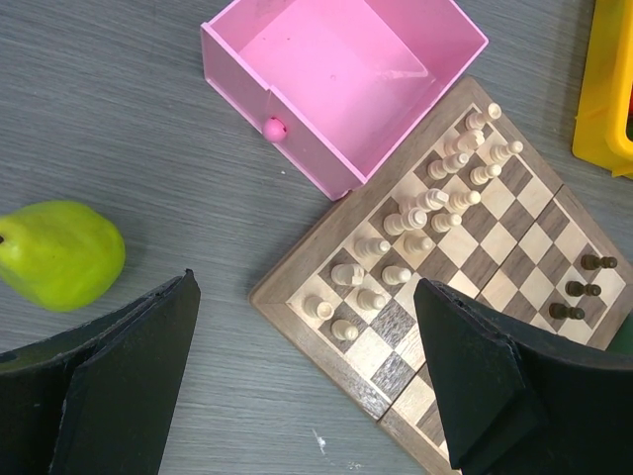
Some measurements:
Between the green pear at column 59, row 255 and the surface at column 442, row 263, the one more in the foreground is the green pear at column 59, row 255.
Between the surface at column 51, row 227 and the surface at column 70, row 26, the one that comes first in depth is the surface at column 51, row 227.
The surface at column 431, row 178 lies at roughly 0.338m from the camera.
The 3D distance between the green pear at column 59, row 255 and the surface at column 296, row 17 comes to 0.271m.
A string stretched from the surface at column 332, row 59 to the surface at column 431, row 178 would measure 0.138m.
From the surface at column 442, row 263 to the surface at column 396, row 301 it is 0.054m.
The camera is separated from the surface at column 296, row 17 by 0.340m.
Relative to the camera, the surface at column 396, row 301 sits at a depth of 0.319m.
